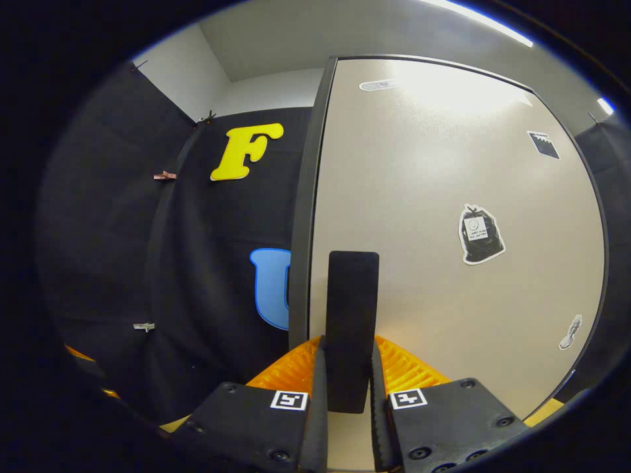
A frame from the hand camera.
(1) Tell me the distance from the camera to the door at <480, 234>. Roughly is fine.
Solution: 126 mm.
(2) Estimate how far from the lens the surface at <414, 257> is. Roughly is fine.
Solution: 138 mm.
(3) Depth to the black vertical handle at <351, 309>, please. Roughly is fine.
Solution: 113 mm.
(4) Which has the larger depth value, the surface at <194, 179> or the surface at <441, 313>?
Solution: The surface at <194, 179>.
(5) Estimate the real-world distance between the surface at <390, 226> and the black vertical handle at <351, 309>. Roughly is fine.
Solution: 75 mm.
